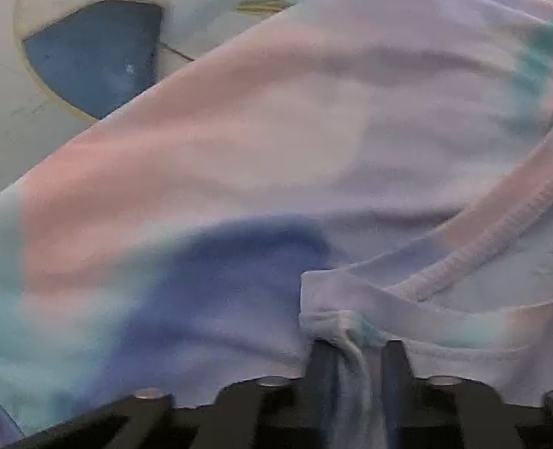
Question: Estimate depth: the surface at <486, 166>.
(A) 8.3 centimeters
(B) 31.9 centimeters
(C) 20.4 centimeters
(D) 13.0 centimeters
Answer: (C)

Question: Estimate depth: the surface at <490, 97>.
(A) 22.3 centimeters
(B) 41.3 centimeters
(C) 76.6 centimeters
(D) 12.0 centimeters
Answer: (A)

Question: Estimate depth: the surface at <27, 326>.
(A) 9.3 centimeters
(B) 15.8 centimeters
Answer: (B)

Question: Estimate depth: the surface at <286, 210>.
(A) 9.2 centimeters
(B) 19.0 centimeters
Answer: (B)

